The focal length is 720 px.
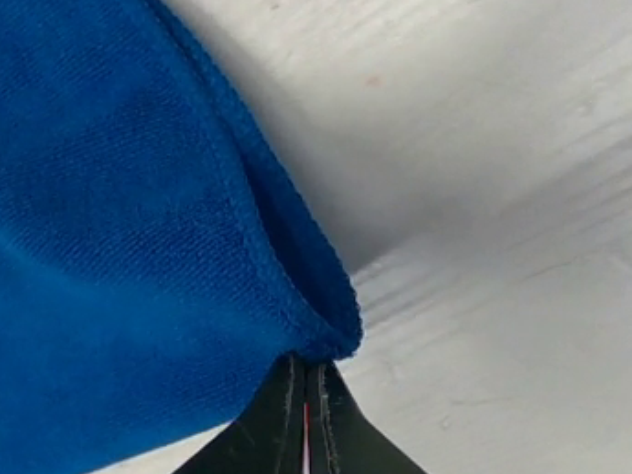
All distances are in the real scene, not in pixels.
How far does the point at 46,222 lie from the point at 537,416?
0.444 feet

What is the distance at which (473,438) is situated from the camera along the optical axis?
0.615 ft

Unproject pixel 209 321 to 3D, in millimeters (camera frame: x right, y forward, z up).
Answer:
(-27, 182, -22)

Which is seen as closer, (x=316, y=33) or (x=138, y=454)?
(x=316, y=33)

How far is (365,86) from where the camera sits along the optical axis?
0.543 ft

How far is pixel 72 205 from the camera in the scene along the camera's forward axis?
184 mm

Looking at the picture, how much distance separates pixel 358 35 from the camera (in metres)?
0.162

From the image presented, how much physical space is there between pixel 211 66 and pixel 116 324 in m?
0.075

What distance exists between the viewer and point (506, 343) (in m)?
0.177

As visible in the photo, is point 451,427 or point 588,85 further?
point 451,427

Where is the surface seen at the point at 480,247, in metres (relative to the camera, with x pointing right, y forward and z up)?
(0.039, 0.170, -0.003)

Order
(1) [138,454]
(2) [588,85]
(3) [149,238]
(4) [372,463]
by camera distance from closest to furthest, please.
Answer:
(4) [372,463]
(2) [588,85]
(3) [149,238]
(1) [138,454]

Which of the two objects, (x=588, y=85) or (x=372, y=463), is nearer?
(x=372, y=463)

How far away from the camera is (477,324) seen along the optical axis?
177 millimetres

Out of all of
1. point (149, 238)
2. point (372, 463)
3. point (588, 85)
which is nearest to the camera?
point (372, 463)

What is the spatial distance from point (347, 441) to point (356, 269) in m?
0.087

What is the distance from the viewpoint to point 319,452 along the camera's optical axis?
0.310ft

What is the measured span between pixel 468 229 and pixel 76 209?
0.098 metres

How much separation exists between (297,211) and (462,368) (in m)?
0.058

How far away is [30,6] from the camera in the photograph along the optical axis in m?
0.174

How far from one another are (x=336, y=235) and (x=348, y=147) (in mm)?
22

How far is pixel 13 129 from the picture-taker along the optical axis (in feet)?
0.605

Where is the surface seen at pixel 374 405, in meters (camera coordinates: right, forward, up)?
(0.016, 0.192, -0.045)
